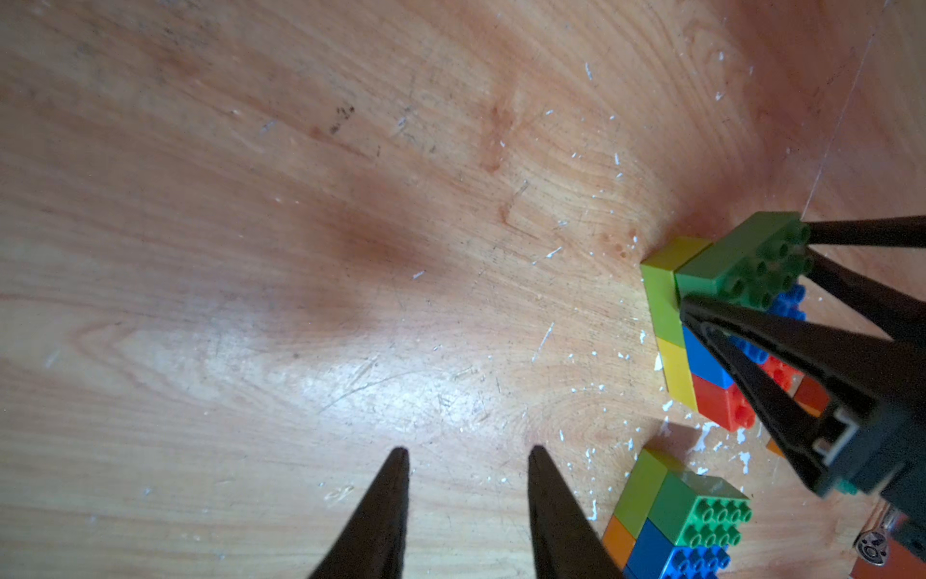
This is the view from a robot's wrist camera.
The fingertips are 0.054 m off the table.
